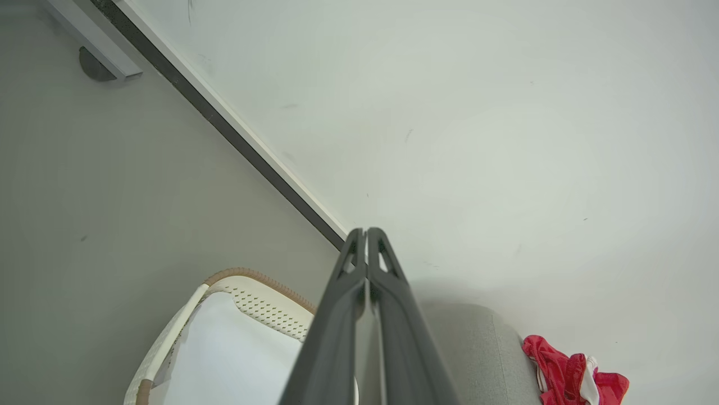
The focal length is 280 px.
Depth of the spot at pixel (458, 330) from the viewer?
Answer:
65.7 cm.
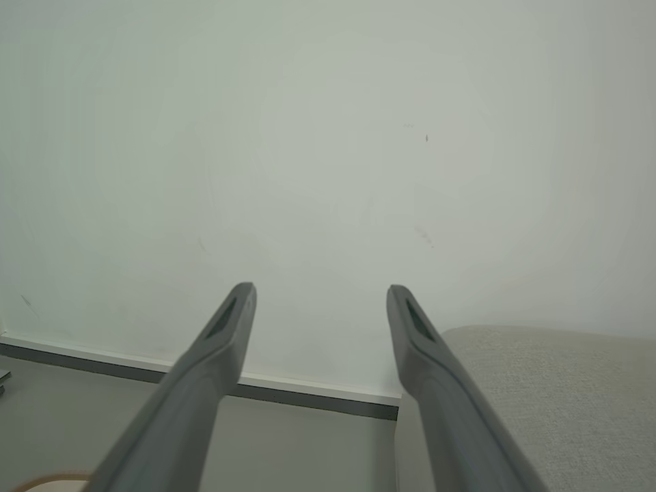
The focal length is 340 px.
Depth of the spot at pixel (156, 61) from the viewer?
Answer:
57.7 cm.
